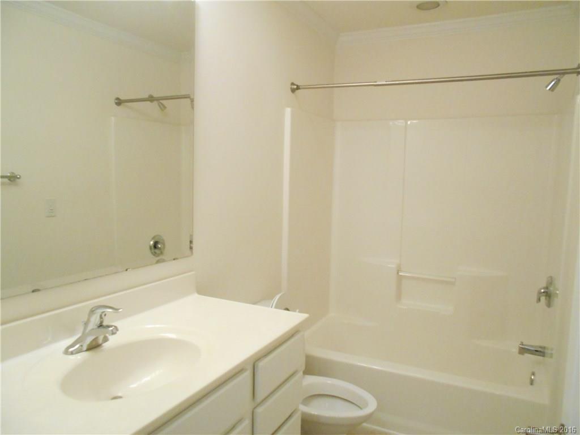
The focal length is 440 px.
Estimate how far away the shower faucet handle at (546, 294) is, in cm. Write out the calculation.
Endpoints: (553, 277), (544, 304)
Physical size ≈ 16.4 cm
Size in the image = √((553 - 544)² + (304 - 277)²) = 28 px
Depth = focal length · physical size / size in the image = 440 · 16.4 / 28 = 257.7 cm
